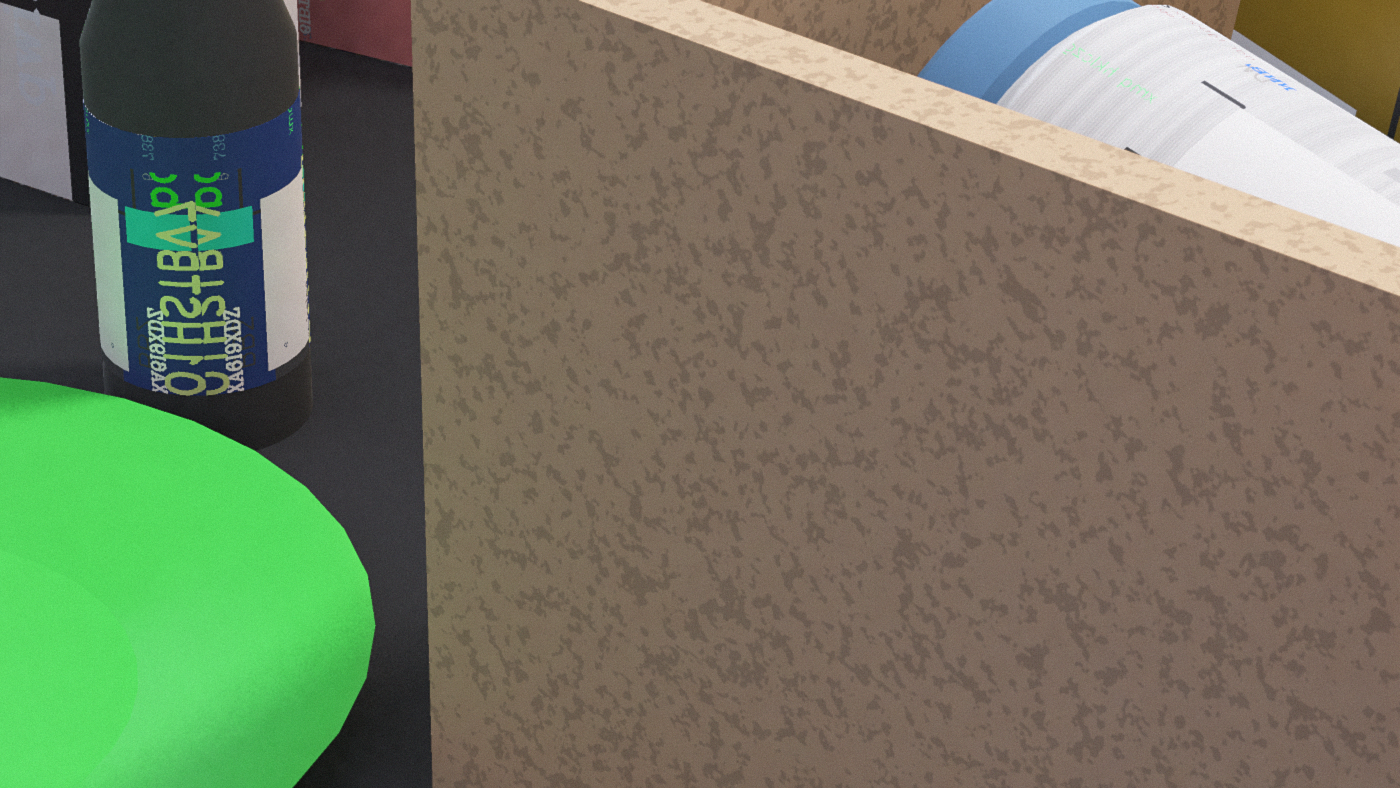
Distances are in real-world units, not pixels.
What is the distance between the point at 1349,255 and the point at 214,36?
314 millimetres

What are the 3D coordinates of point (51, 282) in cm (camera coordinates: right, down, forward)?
(-14.6, -2.5, 91.0)

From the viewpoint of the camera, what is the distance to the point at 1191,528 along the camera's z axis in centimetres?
58.1

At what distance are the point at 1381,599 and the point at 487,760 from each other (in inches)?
8.00

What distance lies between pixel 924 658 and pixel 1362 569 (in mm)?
89

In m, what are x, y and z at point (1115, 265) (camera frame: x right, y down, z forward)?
(0.059, -0.018, 0.572)

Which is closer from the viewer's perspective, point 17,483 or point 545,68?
point 545,68

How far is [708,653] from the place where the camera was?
0.662 metres

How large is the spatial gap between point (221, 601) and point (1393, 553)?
0.285 meters

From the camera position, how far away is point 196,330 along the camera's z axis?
826 millimetres

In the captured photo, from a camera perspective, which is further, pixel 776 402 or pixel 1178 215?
pixel 776 402

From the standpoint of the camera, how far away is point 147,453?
81.4 centimetres

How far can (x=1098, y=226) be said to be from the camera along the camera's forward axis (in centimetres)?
57.2

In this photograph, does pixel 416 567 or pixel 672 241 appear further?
pixel 416 567

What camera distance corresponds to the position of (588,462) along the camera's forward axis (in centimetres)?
66.4

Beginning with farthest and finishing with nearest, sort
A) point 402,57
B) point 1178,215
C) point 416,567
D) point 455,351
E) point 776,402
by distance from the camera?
1. point 402,57
2. point 416,567
3. point 455,351
4. point 776,402
5. point 1178,215

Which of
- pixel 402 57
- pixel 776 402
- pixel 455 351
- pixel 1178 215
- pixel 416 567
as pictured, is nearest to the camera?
pixel 1178 215

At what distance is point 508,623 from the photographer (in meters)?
0.694

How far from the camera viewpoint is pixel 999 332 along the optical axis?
592 millimetres

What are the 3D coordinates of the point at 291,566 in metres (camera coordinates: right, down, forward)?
(-0.079, 0.033, 0.776)

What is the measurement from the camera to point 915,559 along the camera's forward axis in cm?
62.1

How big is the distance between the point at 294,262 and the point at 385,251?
3.62 inches

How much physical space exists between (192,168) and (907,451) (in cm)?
24.2
